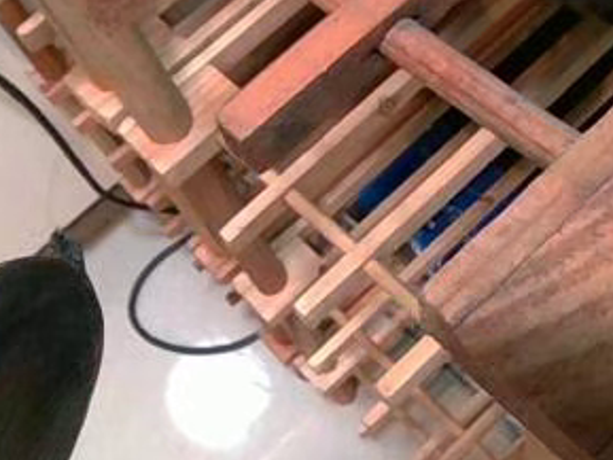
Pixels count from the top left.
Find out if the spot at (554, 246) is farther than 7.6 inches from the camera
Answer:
no
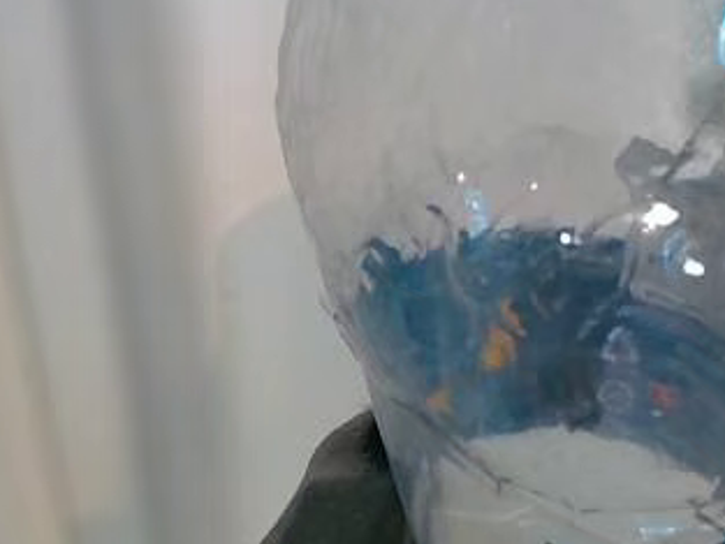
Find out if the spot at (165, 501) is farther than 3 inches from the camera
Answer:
yes
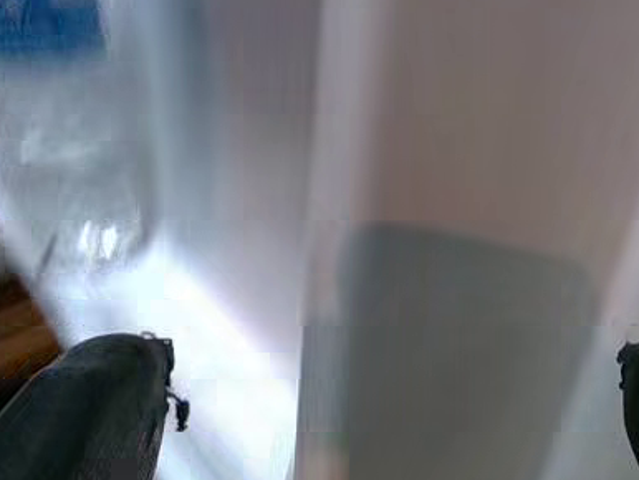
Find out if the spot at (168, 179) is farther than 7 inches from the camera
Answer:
yes
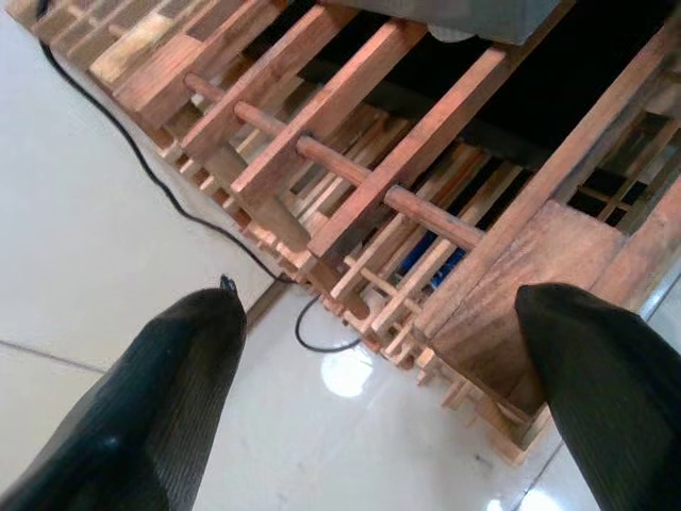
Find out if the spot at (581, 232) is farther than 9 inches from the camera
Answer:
no
